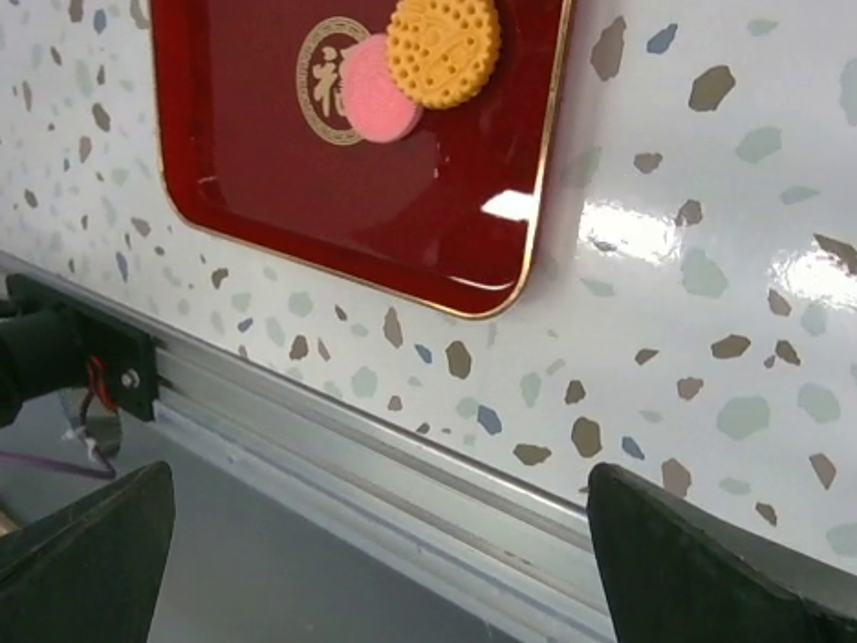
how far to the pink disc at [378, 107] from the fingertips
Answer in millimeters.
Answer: 219 millimeters from the fingertips.
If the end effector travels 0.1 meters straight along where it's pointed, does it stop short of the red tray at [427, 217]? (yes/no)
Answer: Yes
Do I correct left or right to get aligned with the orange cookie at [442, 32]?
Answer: That's right.
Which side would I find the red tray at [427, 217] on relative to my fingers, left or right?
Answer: From what I can see, right.
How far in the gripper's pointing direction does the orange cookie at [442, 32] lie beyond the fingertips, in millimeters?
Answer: 203 millimeters ahead.
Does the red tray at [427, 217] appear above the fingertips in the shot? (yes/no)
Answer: Yes.
